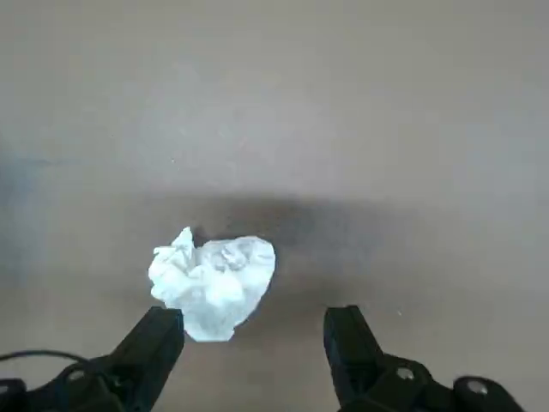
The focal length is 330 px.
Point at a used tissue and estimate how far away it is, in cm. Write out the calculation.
Location: (216, 281)
Edges: (149, 278), (263, 293)
Size in pixels = √((263 - 149)² + (293 - 278)²) = 115 px
Physical size ≈ 7.7 cm
Distance = focal length × physical size / size in pixels = 330 × 7.7 / 115 = 22.1 cm
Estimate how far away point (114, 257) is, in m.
0.234
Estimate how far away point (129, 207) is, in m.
0.231
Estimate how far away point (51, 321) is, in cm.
23.7
